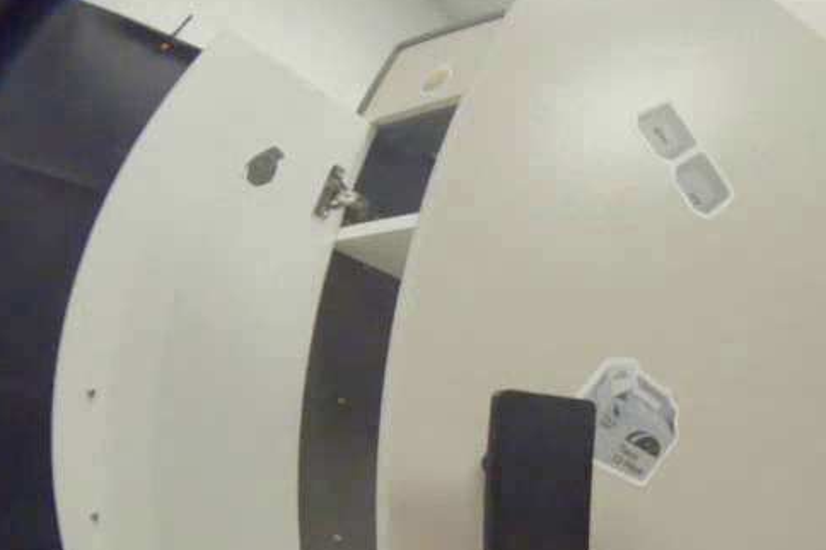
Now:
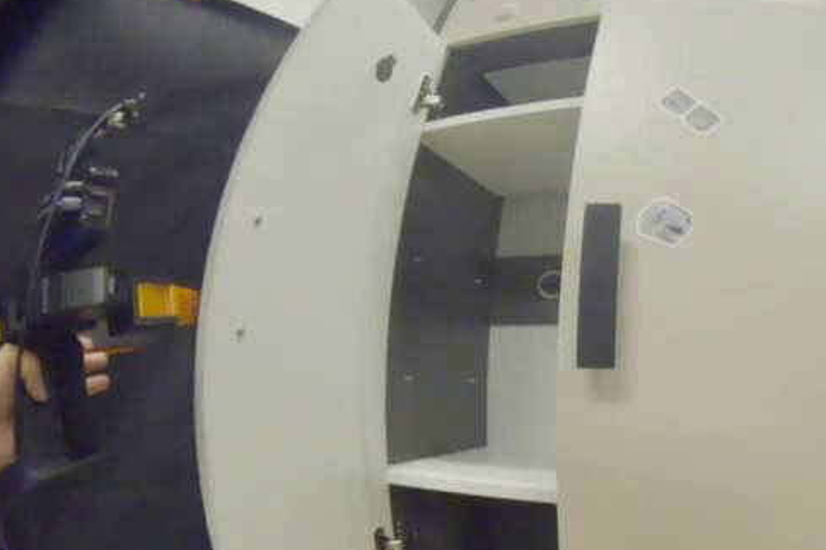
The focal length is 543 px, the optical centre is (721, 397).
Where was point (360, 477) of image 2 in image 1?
out of view
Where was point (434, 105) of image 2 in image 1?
[351, 204]
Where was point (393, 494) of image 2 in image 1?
out of view
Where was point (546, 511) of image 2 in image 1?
out of view
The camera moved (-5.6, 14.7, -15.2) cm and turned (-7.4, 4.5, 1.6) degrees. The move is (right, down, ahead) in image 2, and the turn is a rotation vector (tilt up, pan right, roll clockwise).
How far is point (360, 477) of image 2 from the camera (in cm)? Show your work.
In image 1: out of view, so can't triangulate
Depth ~ 49.3 cm
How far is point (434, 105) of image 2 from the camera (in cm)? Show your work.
In image 1: (351, 204)
Lens distortion: too large to triangulate
Depth ~ 50.6 cm
